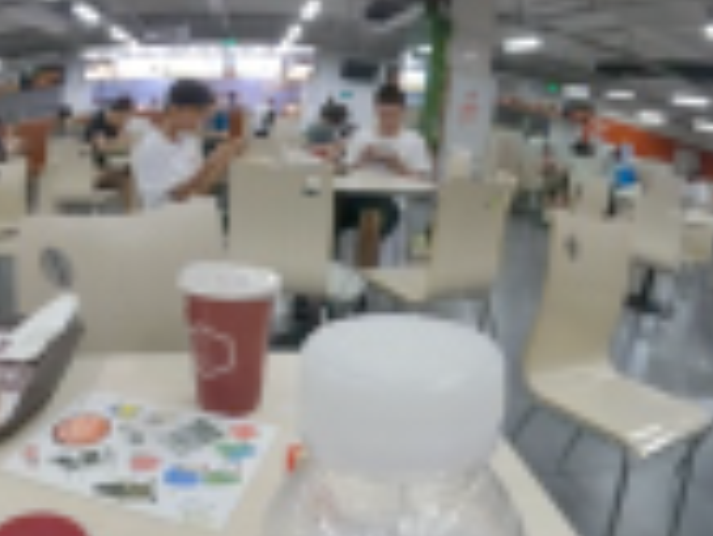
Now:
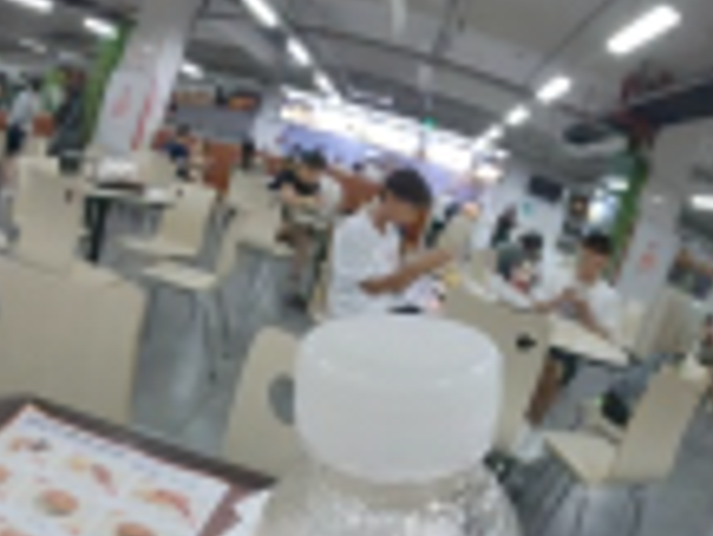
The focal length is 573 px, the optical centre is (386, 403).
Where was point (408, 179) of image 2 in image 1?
[189, 87]
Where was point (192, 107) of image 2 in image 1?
[0, 99]
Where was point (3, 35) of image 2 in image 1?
out of view
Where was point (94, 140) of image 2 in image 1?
out of view
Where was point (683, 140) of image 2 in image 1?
out of view
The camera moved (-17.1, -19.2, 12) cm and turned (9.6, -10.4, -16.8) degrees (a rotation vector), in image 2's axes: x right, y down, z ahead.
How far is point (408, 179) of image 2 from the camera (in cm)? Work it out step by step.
Same point in image 1: (189, 87)
Lens distortion: too large to triangulate
Depth ≈ 243.2 cm
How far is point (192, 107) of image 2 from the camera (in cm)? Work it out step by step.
Same point in image 1: (0, 99)
Lens distortion: too large to triangulate
Depth ≈ 680.5 cm
